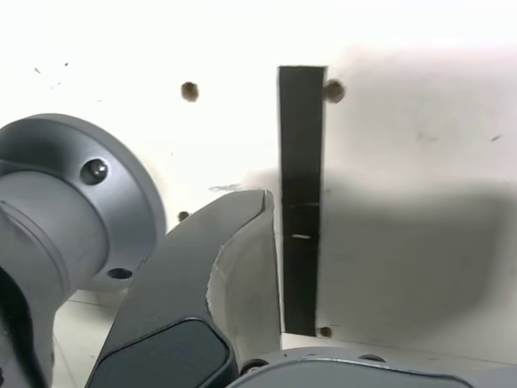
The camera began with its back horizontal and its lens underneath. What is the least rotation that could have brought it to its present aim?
approximately 28°
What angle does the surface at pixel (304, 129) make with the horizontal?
approximately 0°
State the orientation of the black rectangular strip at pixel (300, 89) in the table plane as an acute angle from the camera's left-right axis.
approximately 87°
